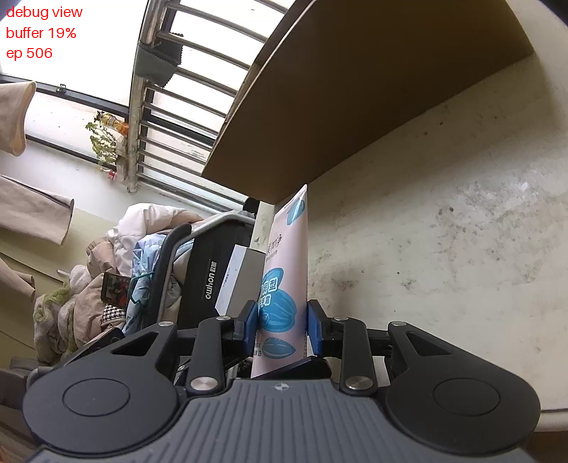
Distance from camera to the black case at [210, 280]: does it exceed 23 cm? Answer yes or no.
yes

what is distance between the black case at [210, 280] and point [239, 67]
65.9 cm

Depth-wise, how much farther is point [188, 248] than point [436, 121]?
43.1 cm

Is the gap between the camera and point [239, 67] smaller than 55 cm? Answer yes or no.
no

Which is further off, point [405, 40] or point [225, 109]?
point [225, 109]

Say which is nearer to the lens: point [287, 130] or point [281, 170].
point [287, 130]

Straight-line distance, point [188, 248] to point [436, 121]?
54.8 cm

